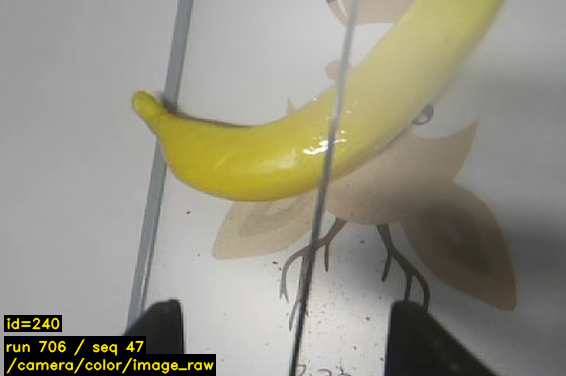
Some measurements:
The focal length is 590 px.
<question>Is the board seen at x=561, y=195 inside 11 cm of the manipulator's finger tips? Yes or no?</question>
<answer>No.</answer>
